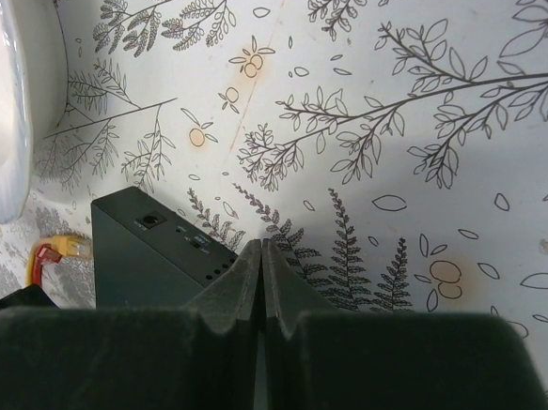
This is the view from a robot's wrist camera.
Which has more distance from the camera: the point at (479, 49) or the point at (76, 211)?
the point at (76, 211)
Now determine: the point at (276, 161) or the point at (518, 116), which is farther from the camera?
the point at (276, 161)
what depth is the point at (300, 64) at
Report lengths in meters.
0.117 meters
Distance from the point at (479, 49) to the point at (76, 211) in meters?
0.239 meters
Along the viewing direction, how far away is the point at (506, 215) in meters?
0.099 meters
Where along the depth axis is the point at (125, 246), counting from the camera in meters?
0.168 meters
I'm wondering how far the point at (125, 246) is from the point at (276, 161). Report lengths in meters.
0.084 meters
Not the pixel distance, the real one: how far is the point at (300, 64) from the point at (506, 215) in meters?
0.074 meters
